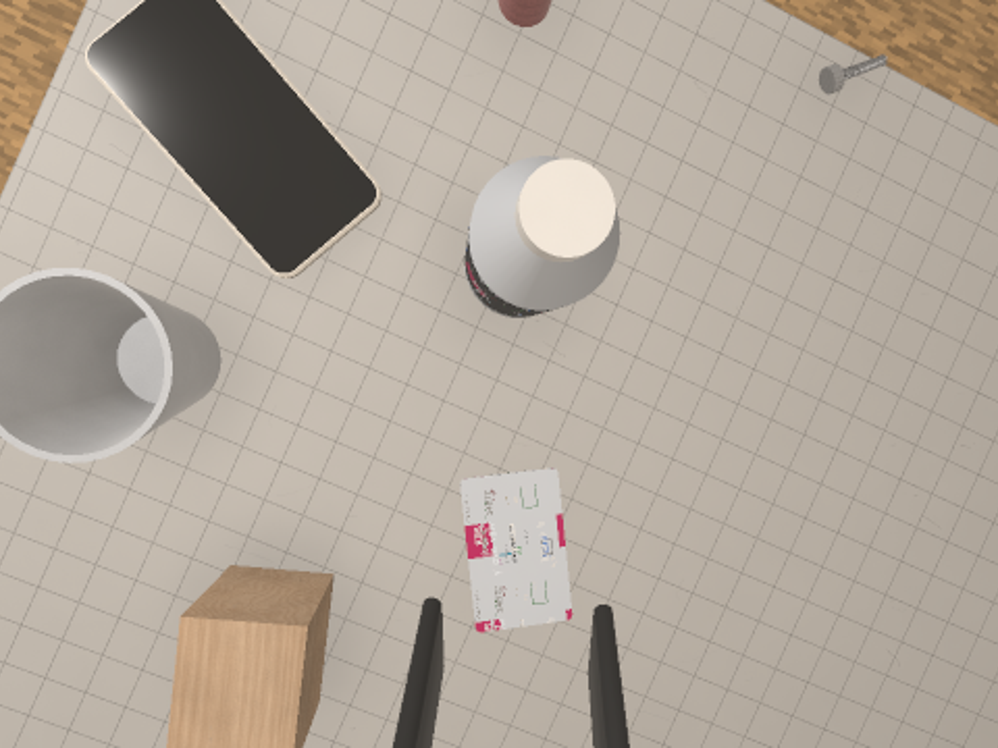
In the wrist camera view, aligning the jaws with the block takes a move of 12.0 cm to the left and 14.0 cm down.
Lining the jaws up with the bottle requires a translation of 0.6 cm to the right and 5.1 cm up.
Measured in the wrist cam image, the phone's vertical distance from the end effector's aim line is 6.3 cm up.
